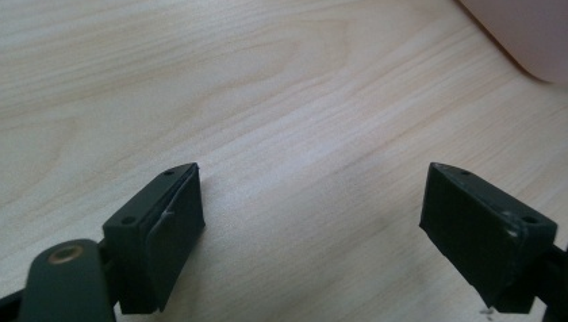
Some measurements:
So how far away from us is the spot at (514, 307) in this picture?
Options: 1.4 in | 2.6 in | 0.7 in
2.6 in
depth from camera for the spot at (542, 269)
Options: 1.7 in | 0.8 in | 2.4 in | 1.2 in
2.4 in
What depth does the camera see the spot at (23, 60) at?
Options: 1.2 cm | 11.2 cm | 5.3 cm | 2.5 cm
11.2 cm
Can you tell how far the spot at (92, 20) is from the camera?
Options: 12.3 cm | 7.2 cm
12.3 cm
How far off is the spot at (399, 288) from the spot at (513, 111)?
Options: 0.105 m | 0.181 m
0.105 m
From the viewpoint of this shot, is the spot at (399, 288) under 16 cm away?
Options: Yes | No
Yes
